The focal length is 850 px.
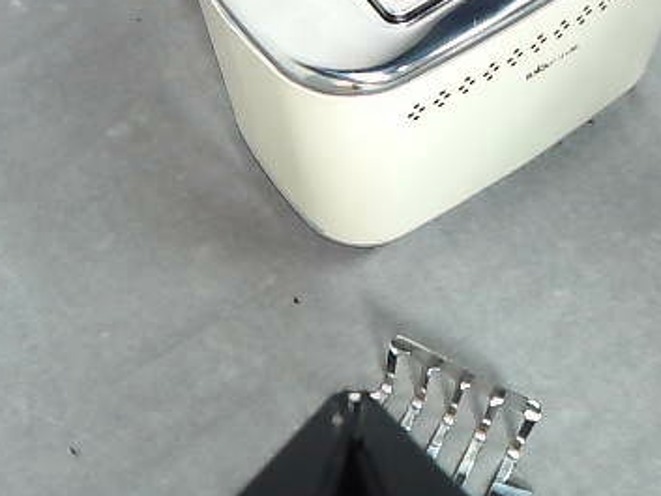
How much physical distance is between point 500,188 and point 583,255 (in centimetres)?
6.5

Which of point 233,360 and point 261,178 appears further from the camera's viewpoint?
point 261,178

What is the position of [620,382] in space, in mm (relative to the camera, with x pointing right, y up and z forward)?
(161, -75, 468)

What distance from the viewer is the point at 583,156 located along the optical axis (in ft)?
1.732

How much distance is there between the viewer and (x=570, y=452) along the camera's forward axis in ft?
1.493

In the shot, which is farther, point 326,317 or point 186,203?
point 186,203

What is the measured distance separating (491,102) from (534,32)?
4.3 cm

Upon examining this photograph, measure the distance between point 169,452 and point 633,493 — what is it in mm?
249

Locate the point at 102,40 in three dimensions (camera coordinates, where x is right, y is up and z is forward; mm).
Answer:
(-157, 143, 591)

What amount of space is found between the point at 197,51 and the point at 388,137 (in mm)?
246

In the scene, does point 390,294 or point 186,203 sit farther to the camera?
point 186,203

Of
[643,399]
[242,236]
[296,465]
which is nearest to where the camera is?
[296,465]

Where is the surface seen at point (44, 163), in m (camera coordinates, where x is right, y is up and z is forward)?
(-0.184, 0.054, 0.552)

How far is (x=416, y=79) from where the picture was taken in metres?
0.353

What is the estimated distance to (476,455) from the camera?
1.502ft

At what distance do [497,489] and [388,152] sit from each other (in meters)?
0.191

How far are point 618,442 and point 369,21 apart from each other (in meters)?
0.264

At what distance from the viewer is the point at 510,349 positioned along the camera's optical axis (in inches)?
18.90

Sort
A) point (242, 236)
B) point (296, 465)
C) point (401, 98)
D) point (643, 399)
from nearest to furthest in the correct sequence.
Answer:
point (296, 465) < point (401, 98) < point (643, 399) < point (242, 236)

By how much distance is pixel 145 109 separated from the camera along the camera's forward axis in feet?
1.852

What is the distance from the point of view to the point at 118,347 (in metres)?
0.497

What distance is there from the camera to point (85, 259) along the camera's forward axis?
52.2 cm

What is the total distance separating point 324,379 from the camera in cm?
48.1
